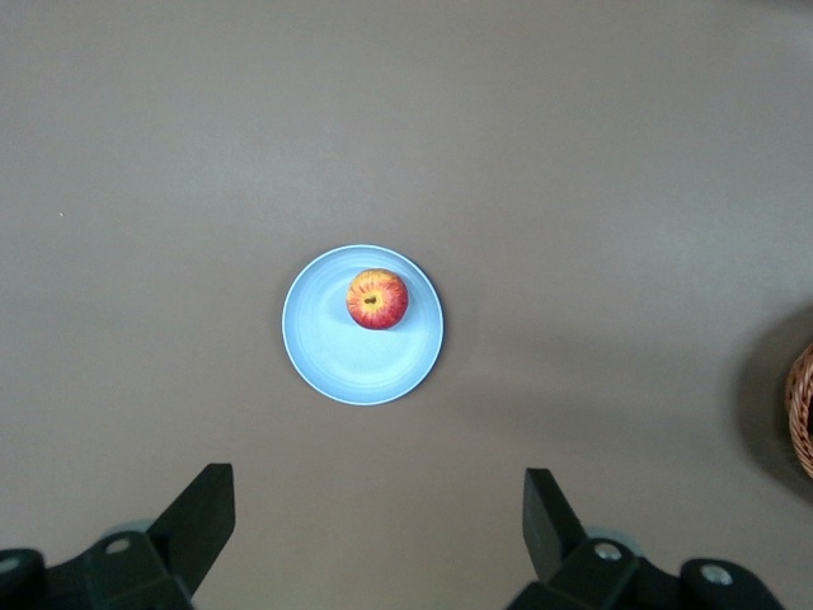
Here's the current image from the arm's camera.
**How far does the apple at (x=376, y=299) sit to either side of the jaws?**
2.9 centimetres to the left.

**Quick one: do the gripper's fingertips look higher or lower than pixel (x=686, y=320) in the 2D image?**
Lower.

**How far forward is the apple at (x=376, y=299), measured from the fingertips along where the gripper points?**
Approximately 40.4 centimetres.

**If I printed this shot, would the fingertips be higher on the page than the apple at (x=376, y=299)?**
No.

